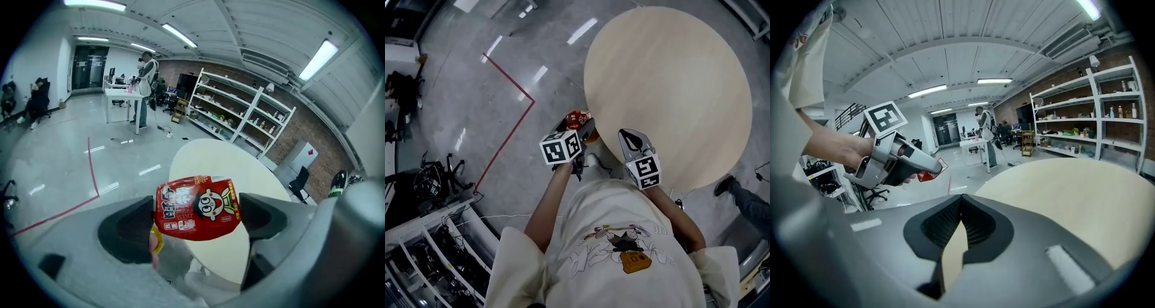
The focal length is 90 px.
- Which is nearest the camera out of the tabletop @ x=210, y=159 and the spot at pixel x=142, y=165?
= tabletop @ x=210, y=159
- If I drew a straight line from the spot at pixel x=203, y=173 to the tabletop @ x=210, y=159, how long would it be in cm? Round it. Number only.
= 14
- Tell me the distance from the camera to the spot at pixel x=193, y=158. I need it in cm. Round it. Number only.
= 49
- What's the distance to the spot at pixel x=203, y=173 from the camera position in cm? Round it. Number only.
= 43
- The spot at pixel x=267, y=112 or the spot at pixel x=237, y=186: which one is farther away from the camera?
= spot at pixel x=267, y=112
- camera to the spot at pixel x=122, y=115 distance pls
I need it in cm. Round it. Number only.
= 204
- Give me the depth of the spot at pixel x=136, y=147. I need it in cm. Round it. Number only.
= 138
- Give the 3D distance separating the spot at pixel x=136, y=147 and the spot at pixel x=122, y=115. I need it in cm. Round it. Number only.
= 156
